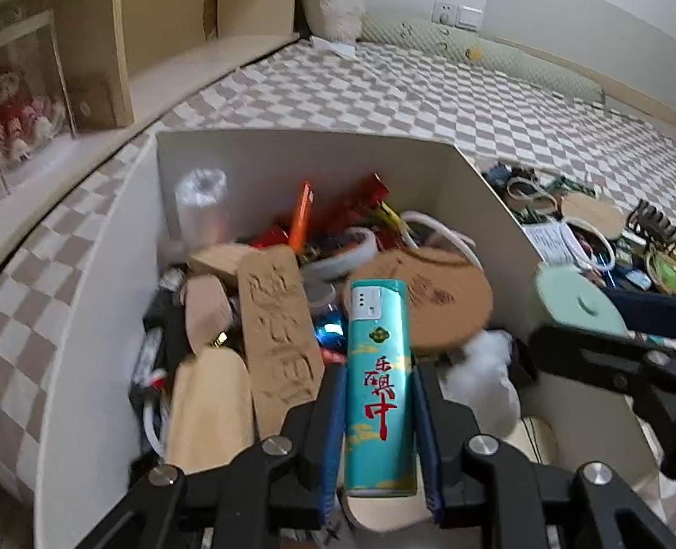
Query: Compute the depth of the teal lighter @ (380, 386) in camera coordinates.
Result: 113 millimeters
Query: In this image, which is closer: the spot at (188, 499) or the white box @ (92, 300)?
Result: The spot at (188, 499)
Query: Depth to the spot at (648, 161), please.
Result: 699 millimeters
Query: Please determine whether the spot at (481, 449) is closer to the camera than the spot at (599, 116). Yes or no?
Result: Yes
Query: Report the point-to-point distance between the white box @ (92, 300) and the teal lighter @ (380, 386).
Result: 146 millimeters
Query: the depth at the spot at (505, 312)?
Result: 246 millimeters
